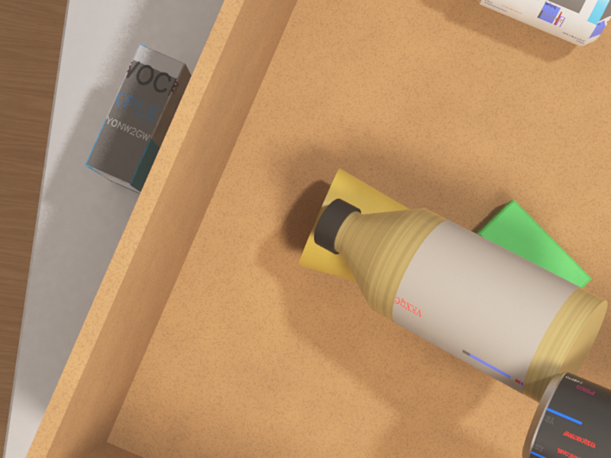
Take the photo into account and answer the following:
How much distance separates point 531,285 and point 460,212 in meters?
0.155

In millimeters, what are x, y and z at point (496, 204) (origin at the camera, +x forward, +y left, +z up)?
(797, -123, 15)

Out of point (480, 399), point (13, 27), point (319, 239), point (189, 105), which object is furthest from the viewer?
point (13, 27)

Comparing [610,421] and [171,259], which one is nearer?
[610,421]

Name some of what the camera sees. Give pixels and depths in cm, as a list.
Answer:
- bottle [465,294]: 65.2 cm

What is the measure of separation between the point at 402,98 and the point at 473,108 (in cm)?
4.6

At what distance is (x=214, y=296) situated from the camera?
31.26 inches

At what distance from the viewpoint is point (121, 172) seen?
2.321 ft

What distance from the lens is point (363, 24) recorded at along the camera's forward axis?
80.4 centimetres

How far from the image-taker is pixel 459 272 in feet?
2.152

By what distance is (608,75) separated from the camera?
0.802 meters

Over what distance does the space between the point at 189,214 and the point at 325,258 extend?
3.39 inches

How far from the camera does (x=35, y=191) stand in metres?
1.684

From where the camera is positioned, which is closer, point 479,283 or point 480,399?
point 479,283

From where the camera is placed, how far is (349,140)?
80.0 cm

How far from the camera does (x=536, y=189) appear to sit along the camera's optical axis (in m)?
0.797

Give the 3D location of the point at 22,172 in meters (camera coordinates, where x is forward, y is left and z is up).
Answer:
(1.685, 0.385, 0.078)

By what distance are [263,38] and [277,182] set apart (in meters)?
0.114
